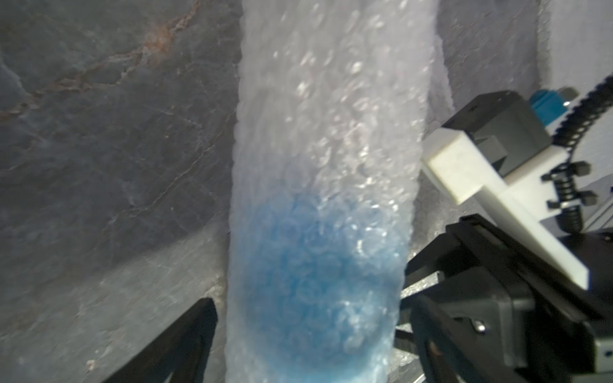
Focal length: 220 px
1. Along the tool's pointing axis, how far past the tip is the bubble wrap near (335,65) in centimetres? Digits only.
1.0
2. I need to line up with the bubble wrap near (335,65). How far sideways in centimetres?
right 0.8
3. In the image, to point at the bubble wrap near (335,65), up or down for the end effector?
up
